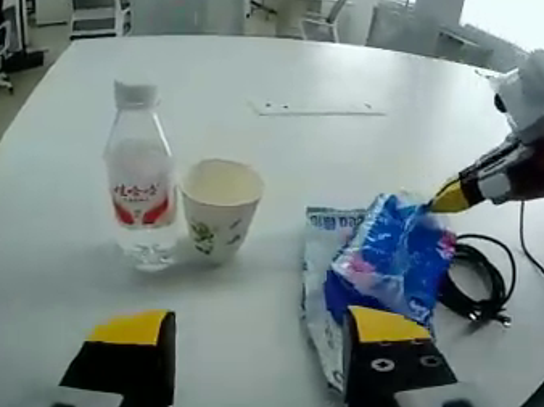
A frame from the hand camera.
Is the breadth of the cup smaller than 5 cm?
no
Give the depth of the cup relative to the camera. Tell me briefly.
From the viewpoint of this photo, the cup is 31.5 cm away.
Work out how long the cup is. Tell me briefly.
Measured end to end, the cup is approximately 9.6 cm.
